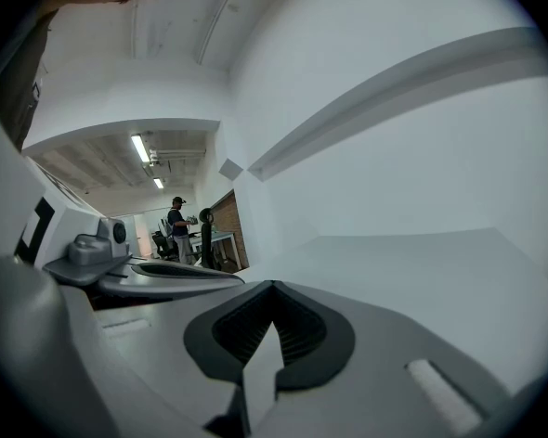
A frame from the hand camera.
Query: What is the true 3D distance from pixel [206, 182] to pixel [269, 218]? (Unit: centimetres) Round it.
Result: Roughly 278 centimetres
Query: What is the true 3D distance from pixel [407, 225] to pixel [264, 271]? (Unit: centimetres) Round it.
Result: Roughly 73 centimetres
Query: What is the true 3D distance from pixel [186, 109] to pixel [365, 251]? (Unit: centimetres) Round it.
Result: Roughly 199 centimetres
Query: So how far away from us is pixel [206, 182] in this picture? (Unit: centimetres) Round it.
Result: Roughly 346 centimetres
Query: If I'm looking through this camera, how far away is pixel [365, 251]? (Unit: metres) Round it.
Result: Roughly 0.55 metres
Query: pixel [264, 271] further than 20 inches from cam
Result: Yes
